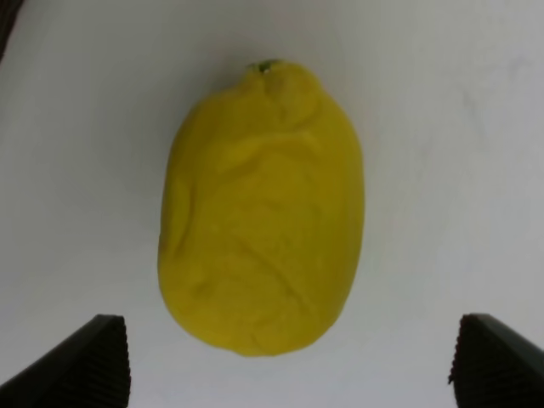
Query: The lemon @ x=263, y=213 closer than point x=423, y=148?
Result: yep
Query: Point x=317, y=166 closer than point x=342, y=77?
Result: yep
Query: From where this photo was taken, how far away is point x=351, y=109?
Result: about 17.9 centimeters
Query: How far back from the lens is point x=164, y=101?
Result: about 18.0 centimeters
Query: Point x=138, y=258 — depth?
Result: about 19.9 centimeters
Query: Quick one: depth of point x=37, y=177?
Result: about 19.0 centimeters
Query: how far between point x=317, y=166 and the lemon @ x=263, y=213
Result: about 1.8 centimeters
